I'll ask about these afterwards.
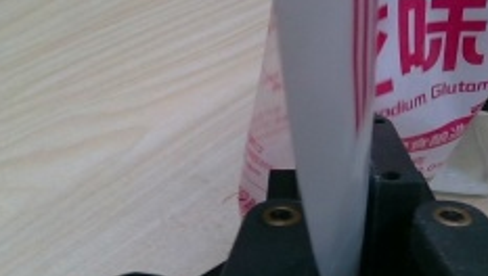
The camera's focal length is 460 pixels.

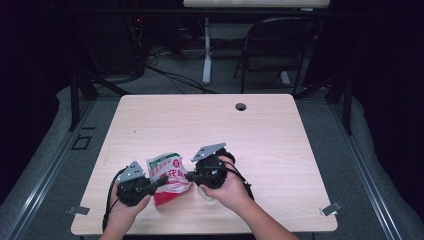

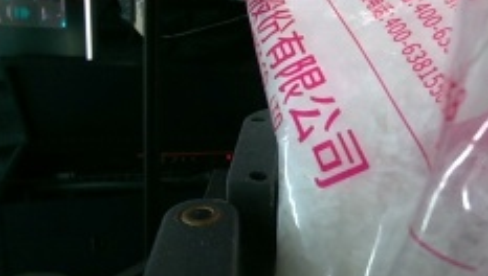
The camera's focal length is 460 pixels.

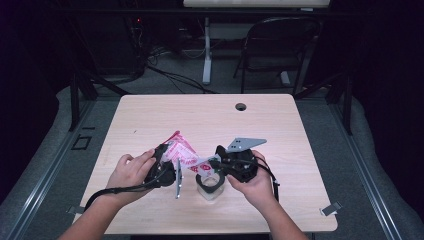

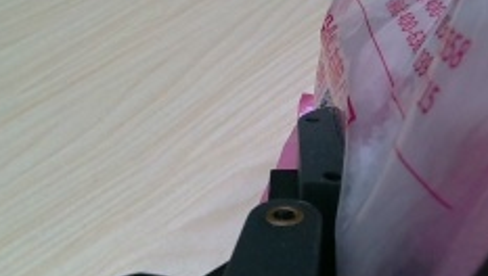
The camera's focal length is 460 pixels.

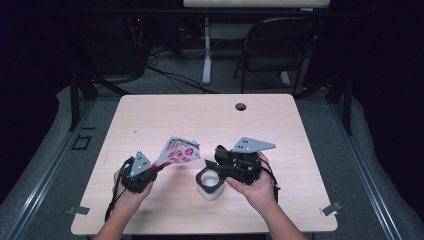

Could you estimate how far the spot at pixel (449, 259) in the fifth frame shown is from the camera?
~57 mm.

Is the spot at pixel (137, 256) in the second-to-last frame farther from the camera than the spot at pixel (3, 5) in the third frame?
No.

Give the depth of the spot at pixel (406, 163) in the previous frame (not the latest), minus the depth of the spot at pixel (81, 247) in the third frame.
-1610 mm.

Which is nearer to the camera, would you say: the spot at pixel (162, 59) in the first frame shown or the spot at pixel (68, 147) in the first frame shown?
The spot at pixel (68, 147) in the first frame shown.

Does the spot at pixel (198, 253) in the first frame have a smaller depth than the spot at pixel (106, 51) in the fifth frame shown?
Yes.

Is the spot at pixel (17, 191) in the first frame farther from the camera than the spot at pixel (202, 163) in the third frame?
No.

